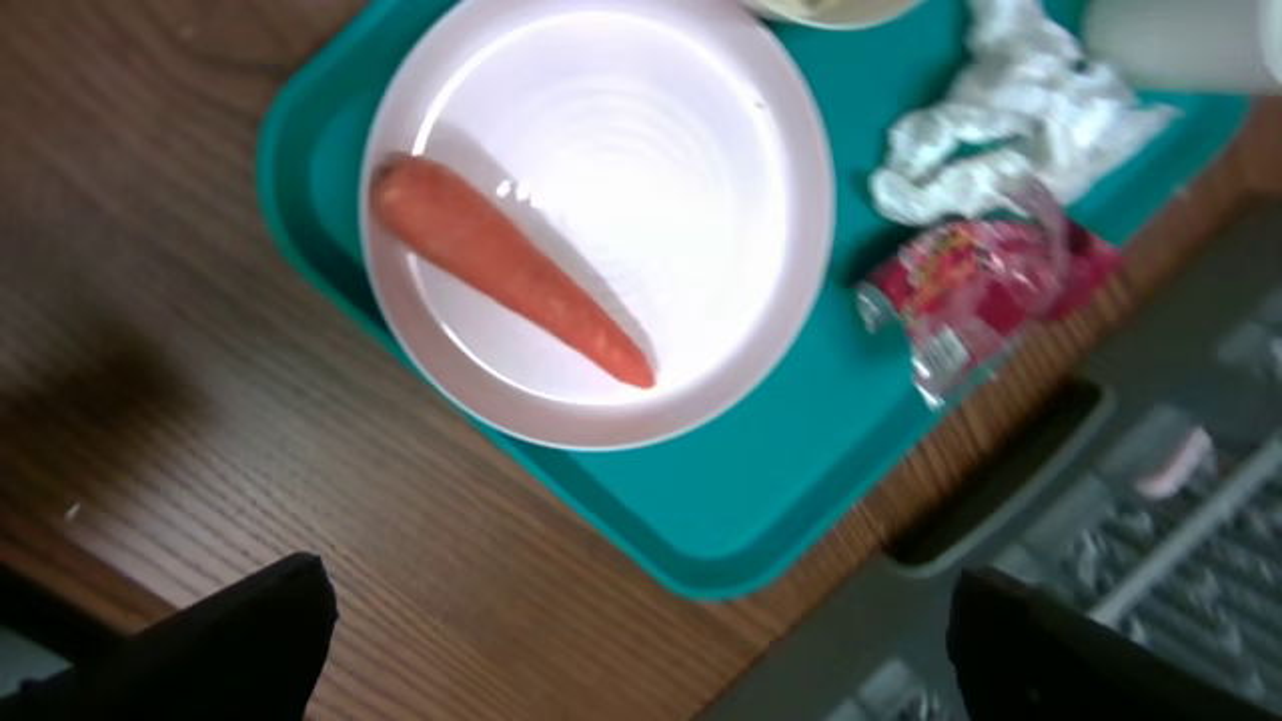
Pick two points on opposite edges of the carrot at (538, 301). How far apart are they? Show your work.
Physical size ~ 12.7 cm
Edges: (383, 168), (637, 386)
Size in pixels = sqrt((637 - 383)**2 + (386 - 168)**2) = 335 px
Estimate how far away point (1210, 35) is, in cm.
24.6
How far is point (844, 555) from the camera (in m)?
0.362
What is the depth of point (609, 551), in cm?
31.7
